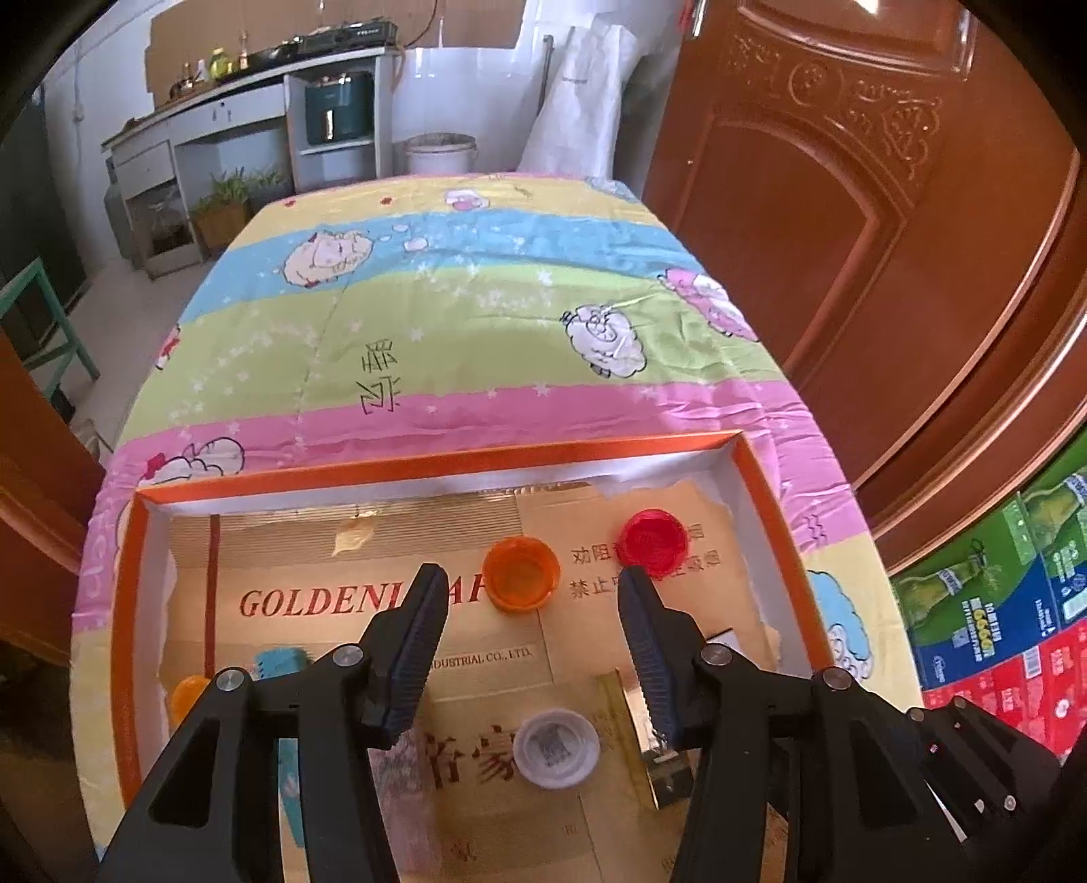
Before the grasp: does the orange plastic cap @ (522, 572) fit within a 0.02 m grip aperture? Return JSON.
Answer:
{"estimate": false}
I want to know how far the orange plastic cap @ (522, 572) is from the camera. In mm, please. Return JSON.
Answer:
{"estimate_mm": 165}
